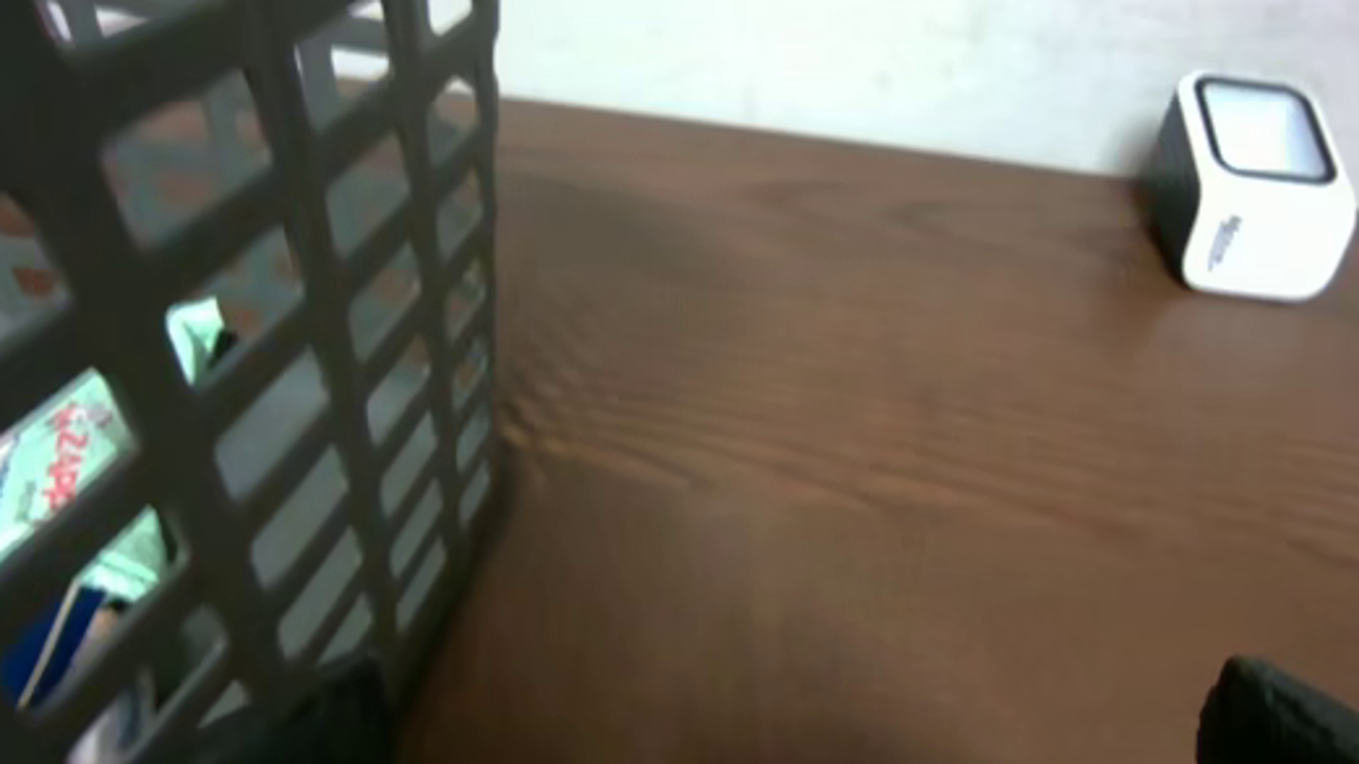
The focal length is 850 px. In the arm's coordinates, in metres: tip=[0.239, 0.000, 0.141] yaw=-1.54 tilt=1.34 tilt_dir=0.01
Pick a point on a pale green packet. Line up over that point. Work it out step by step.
Pale green packet: pixel (40, 465)
Where the gripper would land: below the image
Error right in the image ≈ -0.190 m
Error up in the image ≈ 0.107 m
Image right, in the arm's axes = (cos(yaw), sin(yaw)) = (cos(-1.54), sin(-1.54)) = (0.031, -1.000)
Image up, in the arm's axes = (-sin(yaw), cos(yaw)) = (1.000, 0.031)
Move = error right · image right + error up · image up = -0.190 · (0.031, -1.000) + 0.107 · (1.000, 0.031) = (0.101, 0.193) m
Target = tip + move = (0.239, 0.000) + (0.101, 0.193) = (0.340, 0.193) m
Distance to move = √(0.101² + 0.193²) = 0.218 m
Already lined up (within 0.02 m)? 0.218 ≥ 0.02, so no
